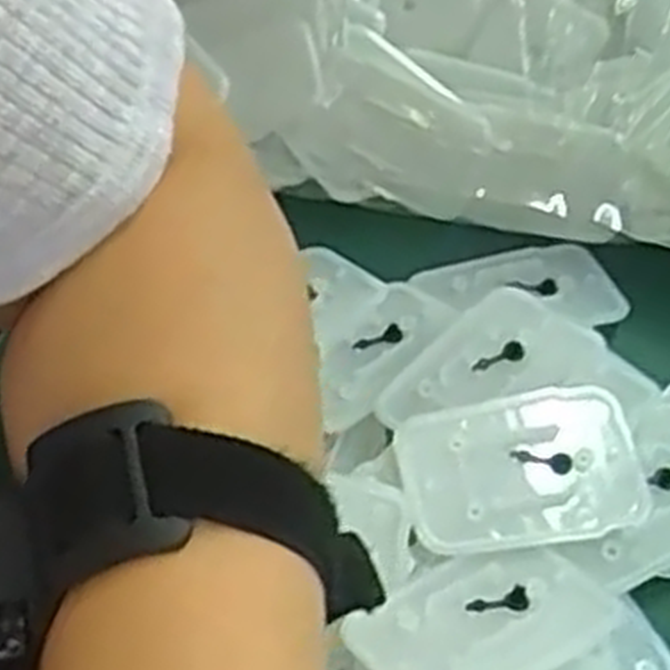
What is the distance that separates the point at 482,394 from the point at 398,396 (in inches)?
1.00

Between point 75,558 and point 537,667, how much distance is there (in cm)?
12.8

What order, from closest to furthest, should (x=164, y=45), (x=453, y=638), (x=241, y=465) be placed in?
(x=241, y=465) → (x=164, y=45) → (x=453, y=638)

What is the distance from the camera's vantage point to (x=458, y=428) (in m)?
0.351

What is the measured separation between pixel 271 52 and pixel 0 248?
7.71 inches

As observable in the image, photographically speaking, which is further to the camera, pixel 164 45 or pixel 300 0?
pixel 300 0

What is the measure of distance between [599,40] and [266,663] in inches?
10.73

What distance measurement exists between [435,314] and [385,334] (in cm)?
1.9

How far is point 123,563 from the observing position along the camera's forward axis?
0.233 m

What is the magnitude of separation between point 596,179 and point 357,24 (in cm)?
9.9

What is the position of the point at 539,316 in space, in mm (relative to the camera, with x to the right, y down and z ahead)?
(65, -6, 385)

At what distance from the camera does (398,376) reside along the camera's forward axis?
14.64 inches

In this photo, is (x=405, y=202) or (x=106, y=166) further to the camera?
(x=405, y=202)

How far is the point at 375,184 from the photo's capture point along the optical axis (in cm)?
43.2

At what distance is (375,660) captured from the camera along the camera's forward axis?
303 millimetres

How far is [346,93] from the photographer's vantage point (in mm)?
421

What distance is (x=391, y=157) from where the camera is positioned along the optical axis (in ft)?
1.390

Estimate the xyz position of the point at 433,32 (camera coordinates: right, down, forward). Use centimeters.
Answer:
(3.7, -11.4, 45.0)

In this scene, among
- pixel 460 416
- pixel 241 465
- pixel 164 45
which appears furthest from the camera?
pixel 460 416

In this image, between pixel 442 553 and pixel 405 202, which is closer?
pixel 442 553

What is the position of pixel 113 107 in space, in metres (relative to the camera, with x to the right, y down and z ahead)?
(-0.049, -0.050, 0.262)

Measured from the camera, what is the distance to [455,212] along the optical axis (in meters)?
0.427

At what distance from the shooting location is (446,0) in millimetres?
447
